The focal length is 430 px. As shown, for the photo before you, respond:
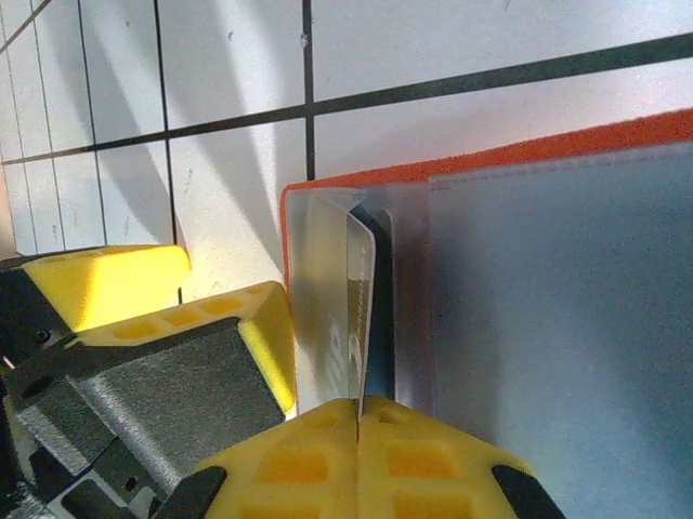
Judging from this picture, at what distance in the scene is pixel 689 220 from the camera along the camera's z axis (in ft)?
0.230

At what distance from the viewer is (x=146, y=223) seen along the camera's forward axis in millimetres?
231

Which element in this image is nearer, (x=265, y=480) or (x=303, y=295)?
(x=265, y=480)

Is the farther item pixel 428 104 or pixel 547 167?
pixel 428 104

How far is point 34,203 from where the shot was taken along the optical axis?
1.316ft

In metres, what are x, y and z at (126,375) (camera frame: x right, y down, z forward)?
(-0.047, 0.024, 0.091)

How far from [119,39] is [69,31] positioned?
0.080 metres

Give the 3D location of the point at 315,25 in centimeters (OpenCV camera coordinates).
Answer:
(-0.9, -7.2, 12.7)

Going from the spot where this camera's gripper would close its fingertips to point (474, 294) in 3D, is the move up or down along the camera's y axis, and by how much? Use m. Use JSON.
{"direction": "up", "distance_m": 0.027}

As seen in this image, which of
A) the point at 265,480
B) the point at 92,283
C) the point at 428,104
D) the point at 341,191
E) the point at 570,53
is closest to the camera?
the point at 265,480

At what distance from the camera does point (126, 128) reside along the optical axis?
23.2 centimetres

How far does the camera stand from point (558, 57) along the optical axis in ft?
0.278

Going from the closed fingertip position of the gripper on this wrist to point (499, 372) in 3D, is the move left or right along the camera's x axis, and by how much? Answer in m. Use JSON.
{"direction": "right", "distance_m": 0.033}

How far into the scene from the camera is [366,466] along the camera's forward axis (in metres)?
0.063

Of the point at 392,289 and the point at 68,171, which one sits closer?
the point at 392,289

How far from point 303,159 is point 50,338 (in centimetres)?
12.5

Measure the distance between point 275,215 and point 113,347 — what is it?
73 millimetres

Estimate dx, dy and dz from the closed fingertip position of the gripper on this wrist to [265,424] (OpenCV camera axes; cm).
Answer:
(-2.4, 1.0, 2.5)

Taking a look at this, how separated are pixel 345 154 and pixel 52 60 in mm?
294

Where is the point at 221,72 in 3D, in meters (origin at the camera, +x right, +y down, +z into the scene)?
(-0.048, -0.074, 0.164)

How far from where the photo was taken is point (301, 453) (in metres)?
0.071

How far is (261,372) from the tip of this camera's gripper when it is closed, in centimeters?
3.3

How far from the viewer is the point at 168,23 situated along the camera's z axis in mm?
185

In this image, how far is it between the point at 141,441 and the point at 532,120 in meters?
0.111

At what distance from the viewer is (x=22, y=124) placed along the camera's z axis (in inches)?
15.18

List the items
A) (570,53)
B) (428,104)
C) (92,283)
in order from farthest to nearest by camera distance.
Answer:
1. (92,283)
2. (428,104)
3. (570,53)

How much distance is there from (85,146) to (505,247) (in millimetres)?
289
